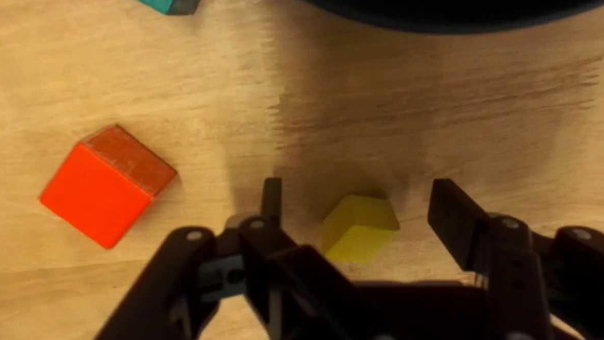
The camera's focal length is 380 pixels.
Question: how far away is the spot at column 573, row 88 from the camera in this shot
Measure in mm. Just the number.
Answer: 157

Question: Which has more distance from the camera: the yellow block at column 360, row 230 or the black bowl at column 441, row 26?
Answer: yellow block

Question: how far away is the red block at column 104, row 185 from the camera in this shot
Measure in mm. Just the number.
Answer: 152

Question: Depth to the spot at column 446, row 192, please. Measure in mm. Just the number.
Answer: 153

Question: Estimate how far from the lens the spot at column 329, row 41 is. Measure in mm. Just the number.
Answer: 154

